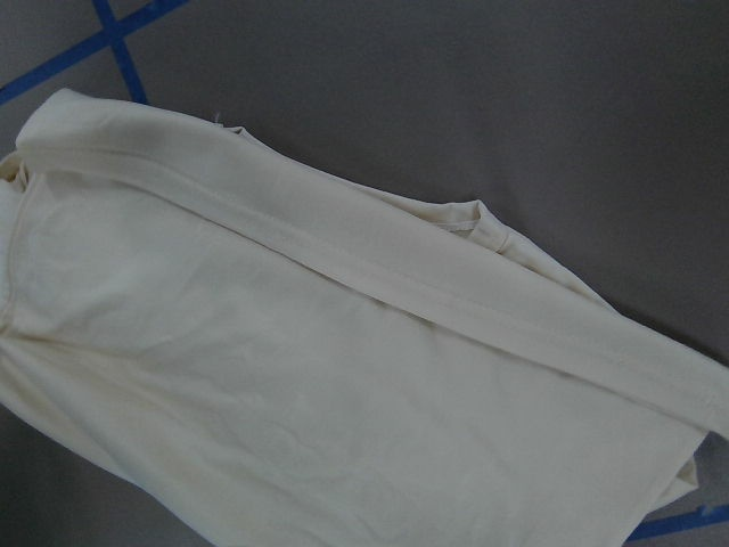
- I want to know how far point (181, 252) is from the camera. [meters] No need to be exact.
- 0.32 meters
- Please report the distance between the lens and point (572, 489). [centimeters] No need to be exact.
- 29 centimeters
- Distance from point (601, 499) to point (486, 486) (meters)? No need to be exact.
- 0.06 meters
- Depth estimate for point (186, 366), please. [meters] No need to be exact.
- 0.33 meters
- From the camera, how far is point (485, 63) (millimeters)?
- 287 millimeters
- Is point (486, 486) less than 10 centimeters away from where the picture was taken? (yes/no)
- no
